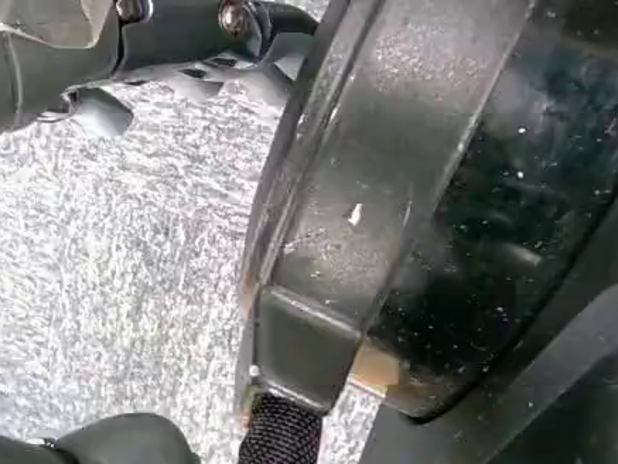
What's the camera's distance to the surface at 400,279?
That's 4.1 inches.
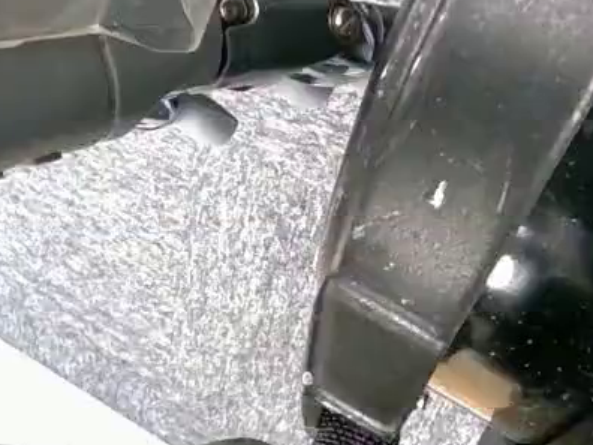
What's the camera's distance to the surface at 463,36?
That's 3.0 inches.
